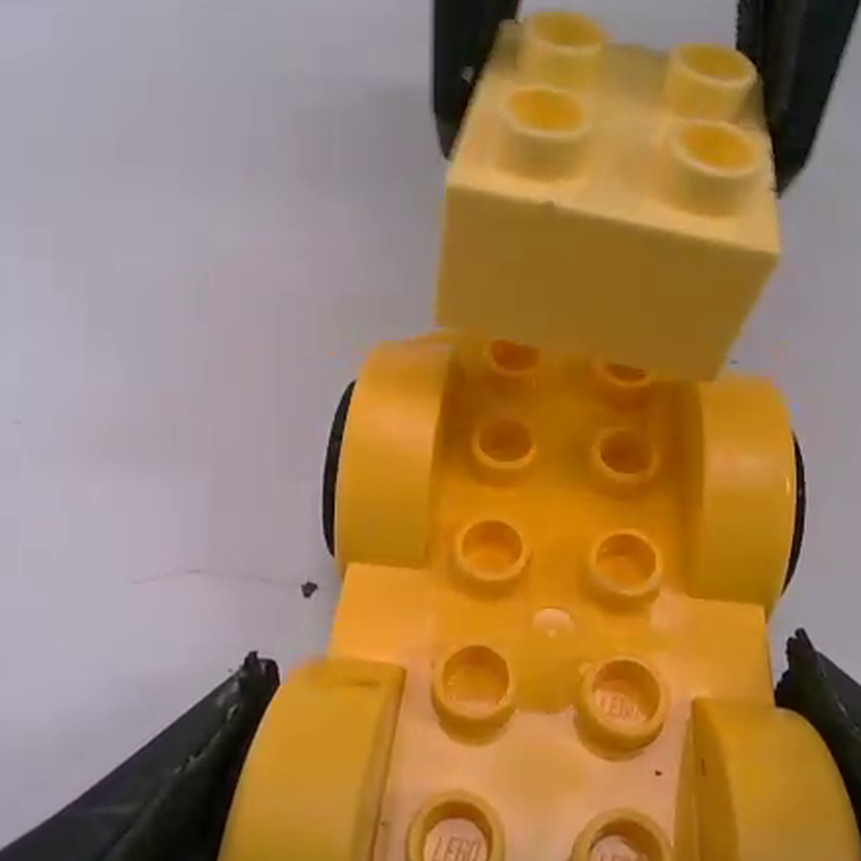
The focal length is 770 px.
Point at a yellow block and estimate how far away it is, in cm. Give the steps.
Location: (607, 265)
Endpoints: (451, 158), (778, 228)
Size in the image = √((778 - 451)² + (228 - 158)²) = 334 px
Real size ≈ 3.2 cm
Depth = focal length × real size / size in the image = 770 × 3.2 / 334 = 7.4 cm
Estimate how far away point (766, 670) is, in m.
0.09
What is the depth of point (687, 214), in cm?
7.2
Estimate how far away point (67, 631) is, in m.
0.11
